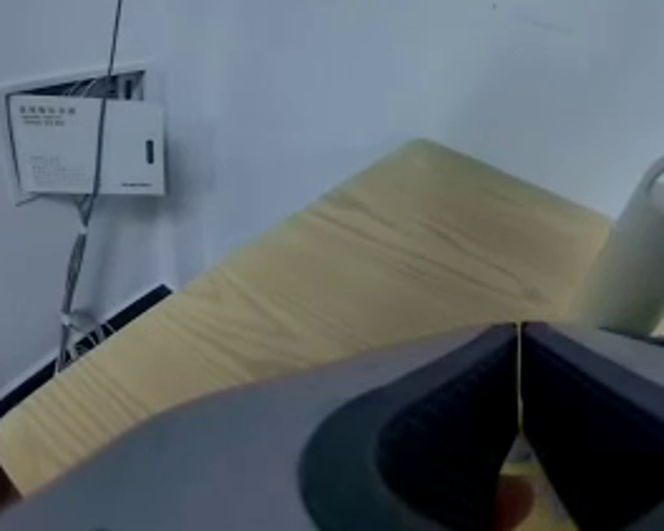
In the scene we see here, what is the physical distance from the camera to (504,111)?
0.485m

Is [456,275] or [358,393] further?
[456,275]

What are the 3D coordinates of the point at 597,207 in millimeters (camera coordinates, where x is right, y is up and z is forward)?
(389, 67, 477)

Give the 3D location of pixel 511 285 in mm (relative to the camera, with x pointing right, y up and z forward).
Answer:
(171, -28, 357)

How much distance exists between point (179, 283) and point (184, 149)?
1.271ft

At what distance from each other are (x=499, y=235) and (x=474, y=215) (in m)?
0.043

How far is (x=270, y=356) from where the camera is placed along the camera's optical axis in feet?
0.949

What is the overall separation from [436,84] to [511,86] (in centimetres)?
12.3

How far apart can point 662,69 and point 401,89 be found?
0.410 m

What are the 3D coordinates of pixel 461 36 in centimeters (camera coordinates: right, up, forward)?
(16.7, 32.9, 46.3)

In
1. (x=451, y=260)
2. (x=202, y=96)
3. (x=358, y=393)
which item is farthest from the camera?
(x=202, y=96)

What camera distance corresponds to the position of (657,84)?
33.0 cm

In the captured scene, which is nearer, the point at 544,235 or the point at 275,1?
the point at 544,235

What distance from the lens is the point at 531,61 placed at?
1.383 ft

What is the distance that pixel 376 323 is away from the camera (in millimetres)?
317

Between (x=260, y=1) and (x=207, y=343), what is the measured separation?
25.38 inches

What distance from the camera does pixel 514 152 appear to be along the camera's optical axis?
1.673ft

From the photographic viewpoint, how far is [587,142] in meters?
0.434

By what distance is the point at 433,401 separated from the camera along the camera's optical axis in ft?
0.263

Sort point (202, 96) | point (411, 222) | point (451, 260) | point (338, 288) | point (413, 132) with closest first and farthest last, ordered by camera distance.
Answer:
point (338, 288) → point (451, 260) → point (411, 222) → point (413, 132) → point (202, 96)

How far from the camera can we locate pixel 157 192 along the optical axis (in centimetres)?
78.9

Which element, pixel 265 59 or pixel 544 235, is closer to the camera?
pixel 544 235

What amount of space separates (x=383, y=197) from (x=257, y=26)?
19.16 inches
